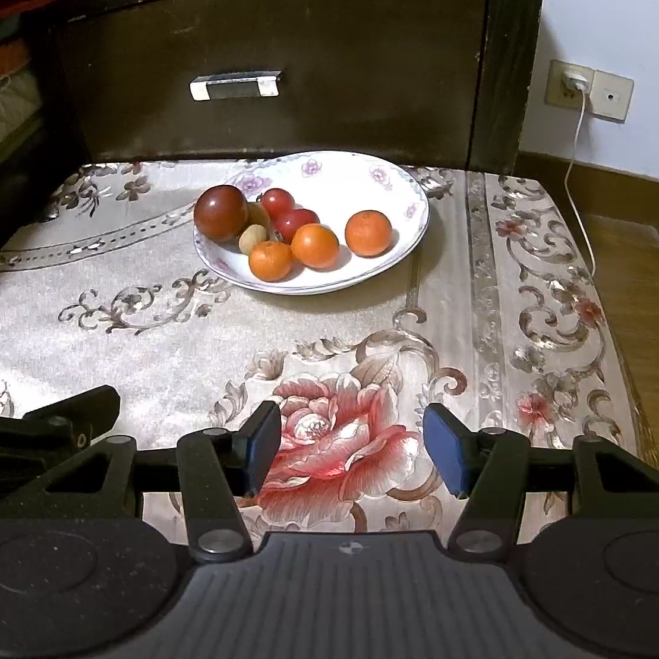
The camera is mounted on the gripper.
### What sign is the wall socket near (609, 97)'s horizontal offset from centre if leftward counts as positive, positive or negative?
negative

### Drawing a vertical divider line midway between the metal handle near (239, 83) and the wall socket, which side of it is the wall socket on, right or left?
right

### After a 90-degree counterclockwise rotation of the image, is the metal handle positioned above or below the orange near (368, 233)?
below

